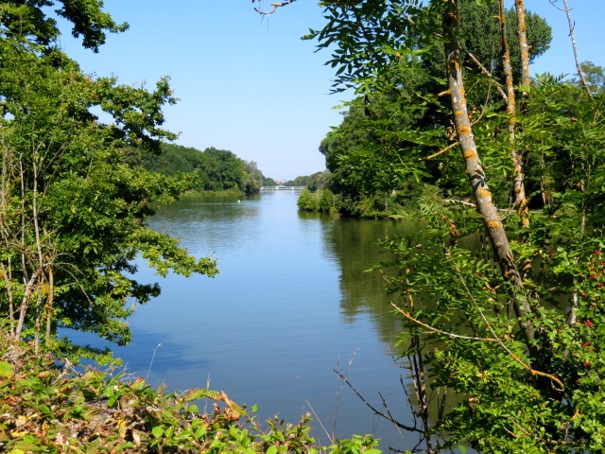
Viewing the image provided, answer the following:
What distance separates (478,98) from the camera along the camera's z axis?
6.59 meters

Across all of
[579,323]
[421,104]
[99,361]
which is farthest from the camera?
[99,361]

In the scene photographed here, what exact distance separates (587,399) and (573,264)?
97cm

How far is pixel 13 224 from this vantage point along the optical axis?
364 inches

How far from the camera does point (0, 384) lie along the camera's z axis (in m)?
3.20

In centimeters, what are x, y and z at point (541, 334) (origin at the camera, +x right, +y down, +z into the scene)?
(180, 81, 489)

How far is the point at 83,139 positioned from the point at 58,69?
6.29 m

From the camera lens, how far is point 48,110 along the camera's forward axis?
9.81 metres

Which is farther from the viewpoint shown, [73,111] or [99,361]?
[73,111]

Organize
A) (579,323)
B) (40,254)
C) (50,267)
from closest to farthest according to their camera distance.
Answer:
(579,323)
(40,254)
(50,267)

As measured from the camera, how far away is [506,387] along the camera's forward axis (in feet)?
15.0

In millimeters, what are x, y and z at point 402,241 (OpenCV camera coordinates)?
(808, 119, 5266)

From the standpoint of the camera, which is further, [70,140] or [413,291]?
[70,140]

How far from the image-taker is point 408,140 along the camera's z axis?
5.29 m

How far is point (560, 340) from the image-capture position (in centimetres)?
467

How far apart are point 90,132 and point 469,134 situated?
9.65 meters

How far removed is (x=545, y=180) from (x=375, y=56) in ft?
7.19

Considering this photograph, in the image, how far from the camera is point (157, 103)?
52.9 ft

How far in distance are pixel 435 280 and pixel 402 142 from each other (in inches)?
57.8

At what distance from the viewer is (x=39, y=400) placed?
3176mm

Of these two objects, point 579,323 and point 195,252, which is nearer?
point 579,323

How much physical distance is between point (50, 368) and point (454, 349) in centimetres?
305

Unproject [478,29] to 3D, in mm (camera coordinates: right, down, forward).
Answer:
(11430, -12778, 42156)
